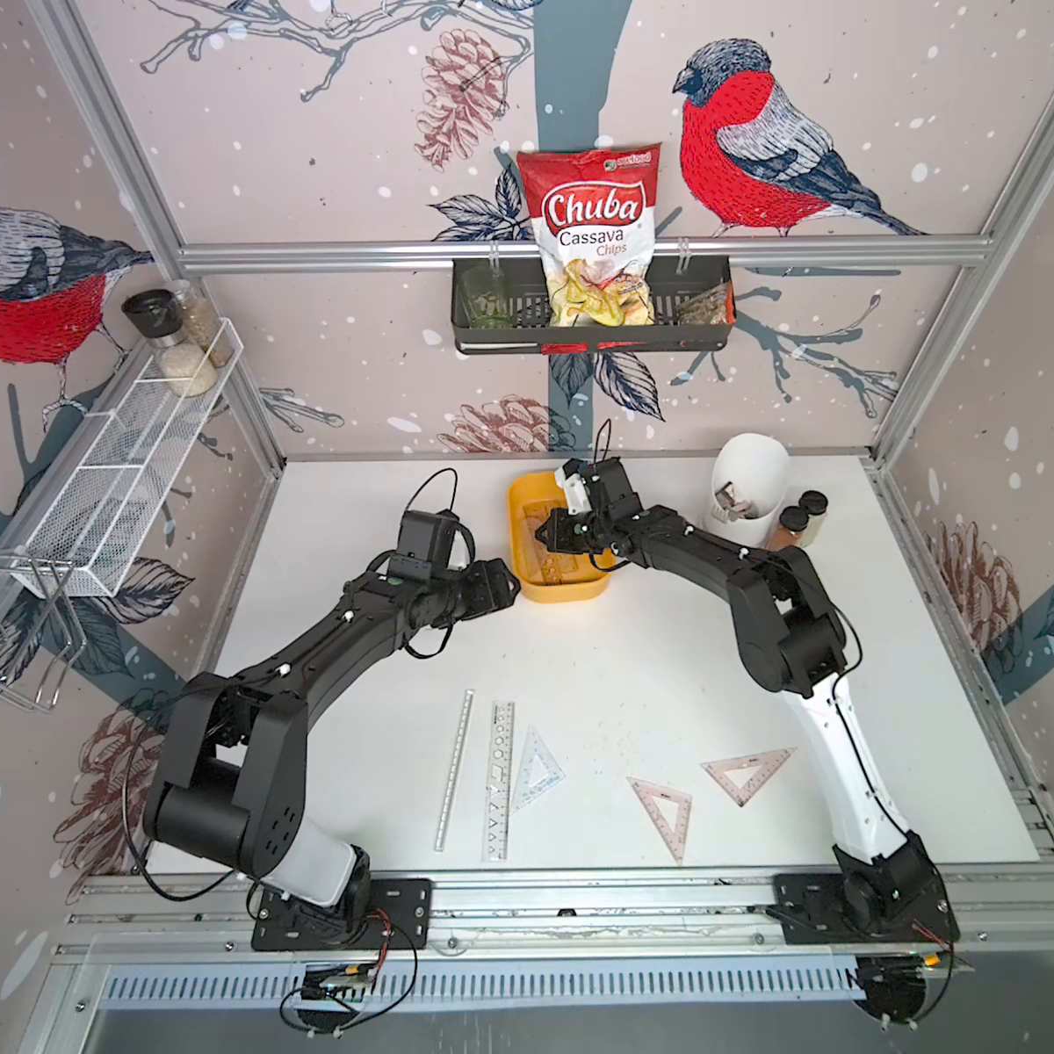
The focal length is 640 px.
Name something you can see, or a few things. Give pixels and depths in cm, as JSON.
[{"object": "pink triangle set square", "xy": [675, 833], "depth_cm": 80.2}, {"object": "wire cup hanger rack", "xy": [3, 627], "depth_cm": 67.4}, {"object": "black hanging basket", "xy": [499, 302], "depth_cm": 91.7}, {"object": "red Chuba chips bag", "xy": [592, 209], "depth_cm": 81.7}, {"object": "blue clear set square", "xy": [533, 747], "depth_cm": 87.6}, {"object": "glass spice jar", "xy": [199, 314], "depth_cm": 86.1}]
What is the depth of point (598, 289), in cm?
87.9
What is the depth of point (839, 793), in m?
0.652
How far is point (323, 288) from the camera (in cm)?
102.4
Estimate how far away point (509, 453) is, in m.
1.286
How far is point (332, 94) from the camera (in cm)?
81.5
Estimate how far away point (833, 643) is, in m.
0.649
